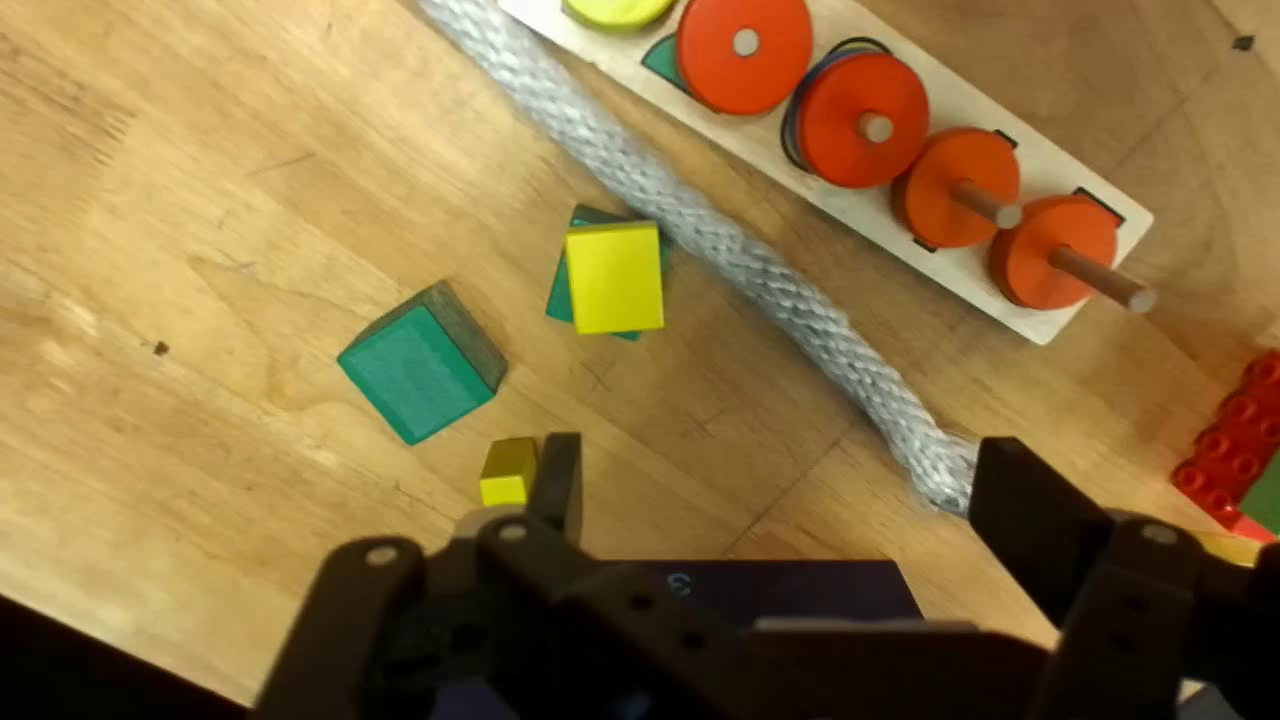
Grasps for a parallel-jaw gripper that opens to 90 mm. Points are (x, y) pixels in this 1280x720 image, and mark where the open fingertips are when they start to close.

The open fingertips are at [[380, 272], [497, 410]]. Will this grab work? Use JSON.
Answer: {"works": true}

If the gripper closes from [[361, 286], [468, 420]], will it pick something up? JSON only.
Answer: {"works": true}

